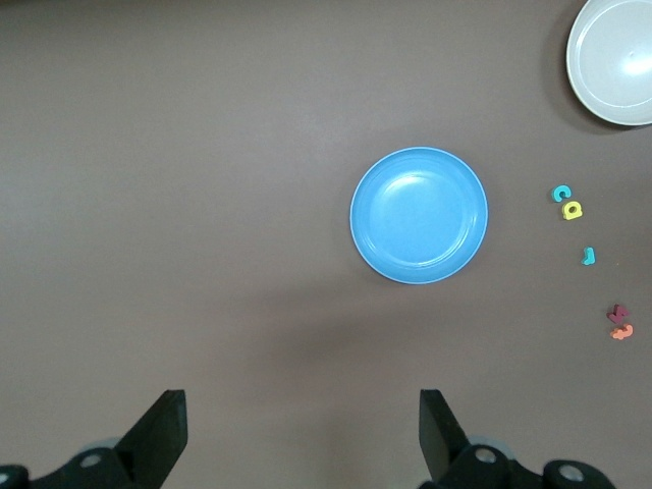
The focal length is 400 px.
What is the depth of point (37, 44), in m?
0.571
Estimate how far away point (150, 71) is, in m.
0.572
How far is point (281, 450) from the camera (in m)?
0.654
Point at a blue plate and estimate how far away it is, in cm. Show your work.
Pixel: (420, 211)
Edges: (350, 215), (487, 215)
Span in pixels = 487 − 350 = 137 px
Real span ≈ 19.6 cm
Distance = focal length × real span ÷ span in pixels = 400 × 19.6 ÷ 137 = 57.2 cm
